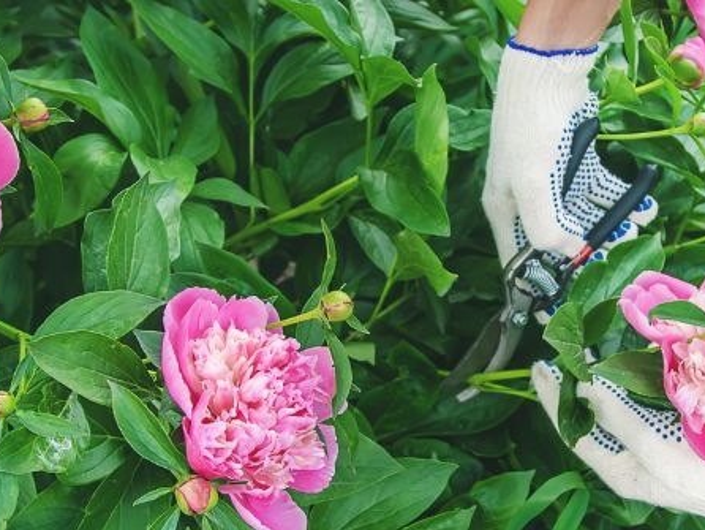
Input: How far into the scene is point (239,371), counting from the camera in mm? A rough figure will do. Reply in plain English.
Output: From the viewpoint of this photo, point (239,371) is 880 mm away.
Input: How far into the scene is point (329,363), counting from the camera in mm? A rough figure will do. Reply in plain English.
Output: From the viewpoint of this photo, point (329,363) is 929 mm away.
Input: How far into the scene is point (124,280), counting from the camera in mm? A rough figure will do. Reply in plain English.
Output: From the viewpoint of this photo, point (124,280) is 964 mm away.
Input: How far into the scene is the pruning shears at (544,274), counting from the camera in mm? A rough figure will do. Reply in plain English.
Output: From the viewpoint of this photo, the pruning shears at (544,274) is 1158 mm away.
Input: How far into the scene is the flower with ruffled petals at (250,405), counting from the camera in mm? A rough figure will do. Reply in plain English.
Output: From the viewpoint of this photo, the flower with ruffled petals at (250,405) is 876 mm away.
